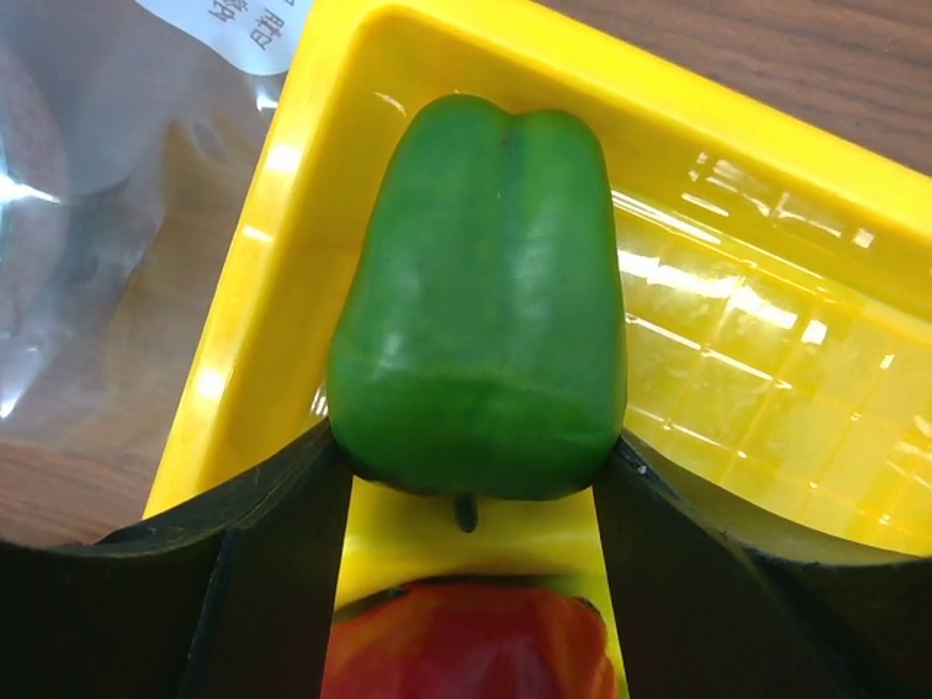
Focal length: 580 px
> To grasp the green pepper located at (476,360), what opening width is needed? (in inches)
The green pepper located at (476,360): about 2.2 inches.
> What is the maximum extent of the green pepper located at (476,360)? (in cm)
I make the green pepper located at (476,360) about 8.3 centimeters.
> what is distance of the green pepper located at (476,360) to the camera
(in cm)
It's about 11.0 centimeters away.
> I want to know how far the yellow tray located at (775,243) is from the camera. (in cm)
The depth is 16.2 centimeters.
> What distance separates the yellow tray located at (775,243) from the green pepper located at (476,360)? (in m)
Straight line: 0.105 meters.
